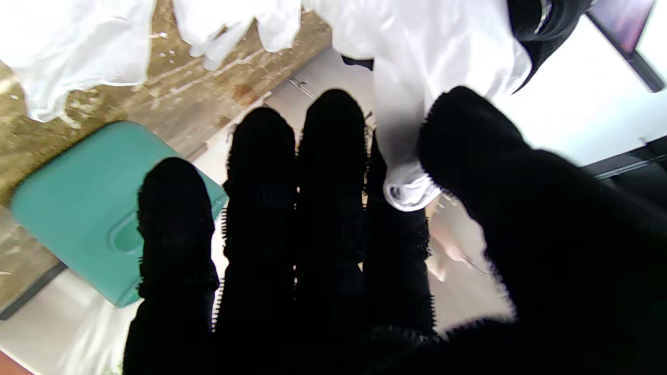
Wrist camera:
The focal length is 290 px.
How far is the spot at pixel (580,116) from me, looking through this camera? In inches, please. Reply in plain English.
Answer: Somewhere near 85.1 inches.
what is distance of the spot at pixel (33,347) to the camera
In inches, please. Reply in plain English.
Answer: Depth: 18.5 inches.
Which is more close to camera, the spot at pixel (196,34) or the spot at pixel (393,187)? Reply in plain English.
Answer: The spot at pixel (393,187) is in front.
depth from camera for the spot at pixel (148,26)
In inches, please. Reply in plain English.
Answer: Around 9.8 inches.
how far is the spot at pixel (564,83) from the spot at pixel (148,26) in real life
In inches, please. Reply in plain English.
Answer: My estimate is 99.2 inches.
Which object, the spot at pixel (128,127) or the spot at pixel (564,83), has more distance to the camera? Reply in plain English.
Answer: Probably the spot at pixel (564,83).
